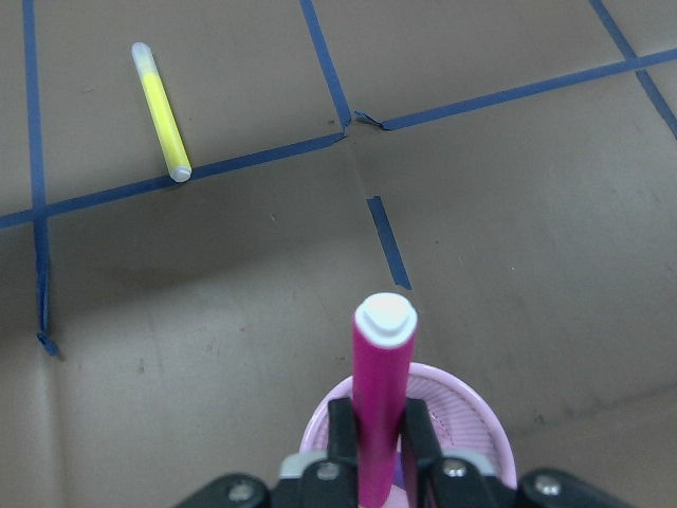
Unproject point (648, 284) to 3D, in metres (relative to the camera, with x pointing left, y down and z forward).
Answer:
(-0.205, 0.022, 0.329)

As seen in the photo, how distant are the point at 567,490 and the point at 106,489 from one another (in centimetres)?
28.3

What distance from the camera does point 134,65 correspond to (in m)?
0.41

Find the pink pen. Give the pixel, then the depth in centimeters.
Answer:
(384, 392), 13.0 centimeters

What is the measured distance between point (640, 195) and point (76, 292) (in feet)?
1.33

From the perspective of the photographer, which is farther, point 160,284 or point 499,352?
point 160,284

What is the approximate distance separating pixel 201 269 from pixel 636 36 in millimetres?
399

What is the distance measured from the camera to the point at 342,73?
15.72 inches

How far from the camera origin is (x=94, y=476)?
0.966ft

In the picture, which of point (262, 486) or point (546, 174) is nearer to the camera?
point (262, 486)

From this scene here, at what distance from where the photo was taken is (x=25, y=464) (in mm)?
298

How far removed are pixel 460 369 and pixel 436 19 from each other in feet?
0.96

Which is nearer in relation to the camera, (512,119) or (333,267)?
(333,267)

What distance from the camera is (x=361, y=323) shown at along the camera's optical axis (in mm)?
120

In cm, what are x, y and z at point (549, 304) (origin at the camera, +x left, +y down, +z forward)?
(-13.7, 3.5, 32.6)

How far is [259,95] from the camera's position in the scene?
39.3 centimetres

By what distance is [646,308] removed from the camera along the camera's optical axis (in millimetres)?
323

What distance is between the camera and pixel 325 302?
33.0 centimetres
